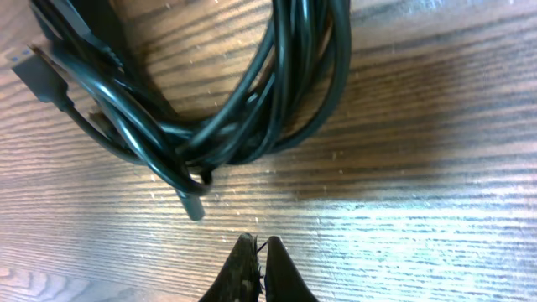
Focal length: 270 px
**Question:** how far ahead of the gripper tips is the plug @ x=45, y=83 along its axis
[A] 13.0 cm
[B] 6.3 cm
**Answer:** B

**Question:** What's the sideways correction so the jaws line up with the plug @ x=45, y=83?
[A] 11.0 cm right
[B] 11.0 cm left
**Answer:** B

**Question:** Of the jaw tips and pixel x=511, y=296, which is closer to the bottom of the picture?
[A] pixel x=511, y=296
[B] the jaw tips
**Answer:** A

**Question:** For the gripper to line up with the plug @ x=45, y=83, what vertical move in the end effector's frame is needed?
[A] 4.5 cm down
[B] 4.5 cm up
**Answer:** B

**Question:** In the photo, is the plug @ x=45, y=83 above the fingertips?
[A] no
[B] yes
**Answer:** B

